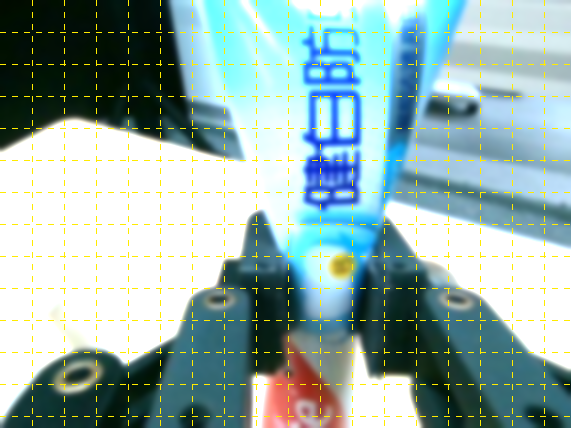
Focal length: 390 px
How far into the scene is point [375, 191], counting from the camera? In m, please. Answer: Around 0.077 m.
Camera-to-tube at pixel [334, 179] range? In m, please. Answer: 0.075 m, roughly.
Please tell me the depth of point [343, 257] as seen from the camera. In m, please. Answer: Roughly 0.080 m from the viewpoint.
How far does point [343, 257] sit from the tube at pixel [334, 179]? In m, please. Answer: Looks like 0.017 m.
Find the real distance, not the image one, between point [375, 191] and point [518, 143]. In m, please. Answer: approx 1.718 m
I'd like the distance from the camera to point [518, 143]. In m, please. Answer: That's 1.518 m.
